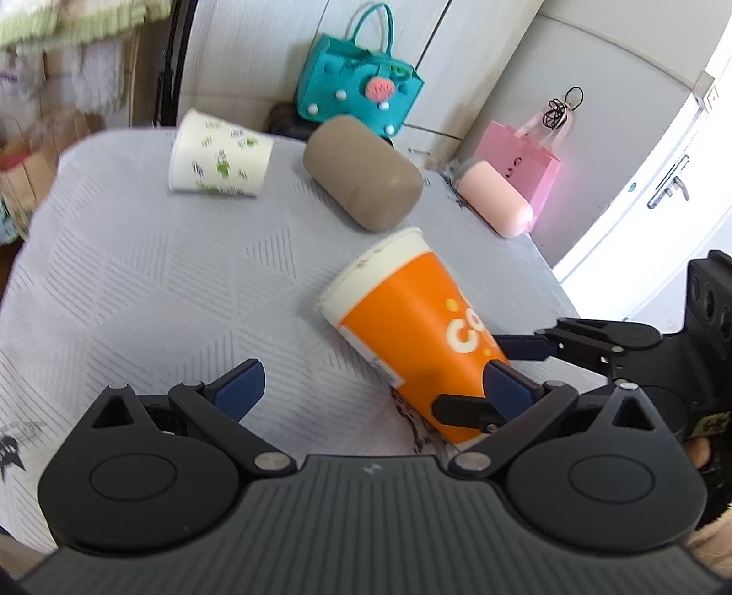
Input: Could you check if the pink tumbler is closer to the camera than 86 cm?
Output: yes
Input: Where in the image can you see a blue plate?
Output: I can't see the blue plate here.
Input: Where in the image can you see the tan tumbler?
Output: [366, 179]
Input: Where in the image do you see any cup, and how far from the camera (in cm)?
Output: [411, 330], 18.7 cm
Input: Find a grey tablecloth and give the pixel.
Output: [160, 284]
